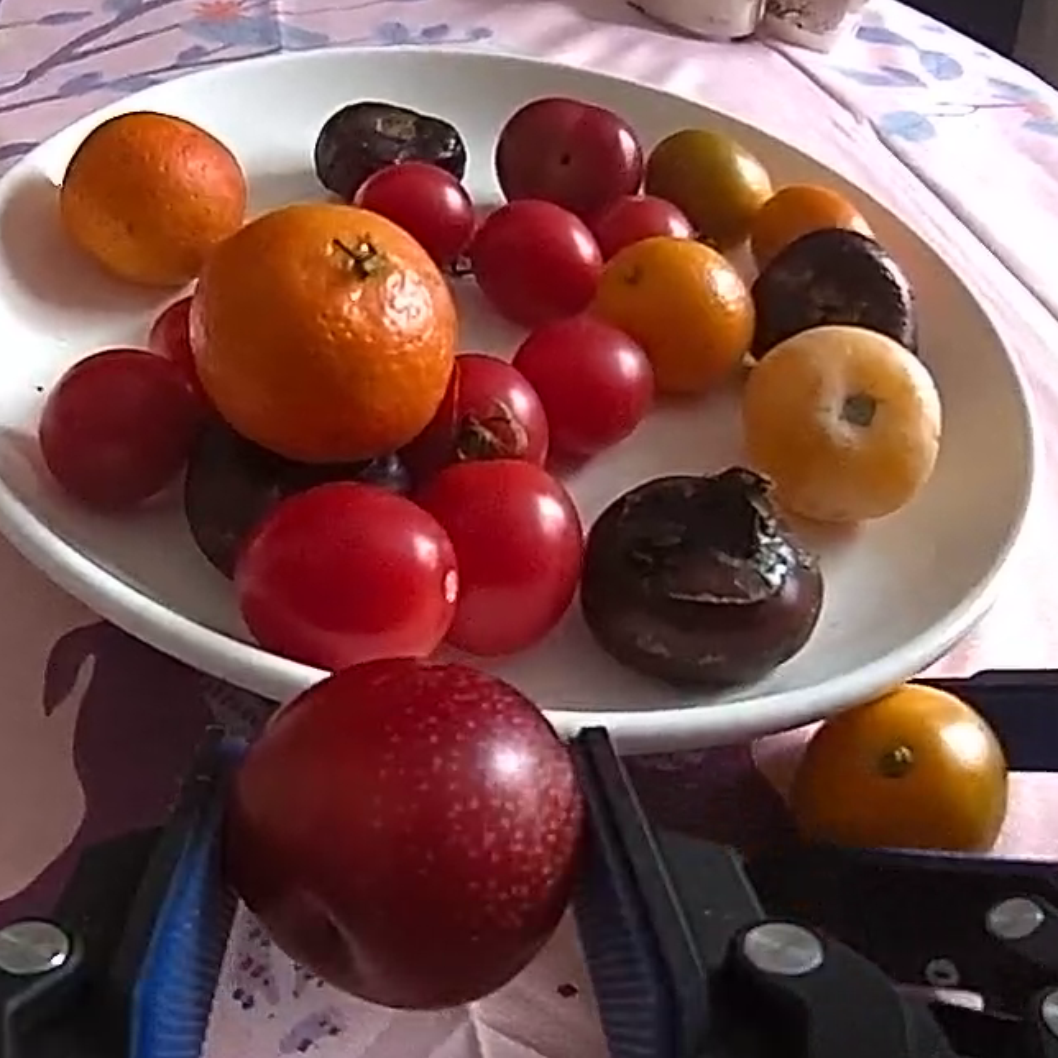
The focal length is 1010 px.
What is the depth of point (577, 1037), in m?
0.137
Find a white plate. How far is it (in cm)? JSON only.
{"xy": [18, 306], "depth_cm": 22.0}
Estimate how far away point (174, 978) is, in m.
0.082
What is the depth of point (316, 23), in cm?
42.7
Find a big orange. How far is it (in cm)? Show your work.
Location: (319, 321)
Edge pixels: (189, 332), (455, 332)
Size in pixels = 455 - 189 = 266 px
Physical size ≈ 4.3 cm
Depth = focal length × physical size / size in pixels = 1010 × 4.3 / 266 = 16.3 cm
